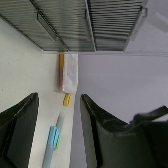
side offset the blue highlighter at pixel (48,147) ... Left: 0.034 m.
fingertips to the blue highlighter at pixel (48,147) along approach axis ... 0.034 m.
